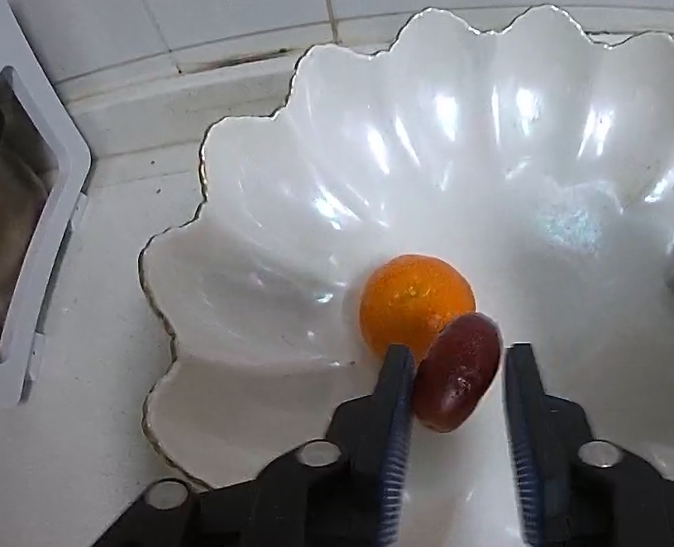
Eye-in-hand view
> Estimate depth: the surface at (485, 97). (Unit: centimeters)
roughly 23.9 cm
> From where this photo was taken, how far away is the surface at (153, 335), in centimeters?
roughly 25.0 cm
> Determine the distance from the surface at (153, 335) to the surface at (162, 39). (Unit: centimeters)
roughly 17.3 cm
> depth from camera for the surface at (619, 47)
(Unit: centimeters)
roughly 21.0 cm
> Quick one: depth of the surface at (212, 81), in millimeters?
roughly 286 mm
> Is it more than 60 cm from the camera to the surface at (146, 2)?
no
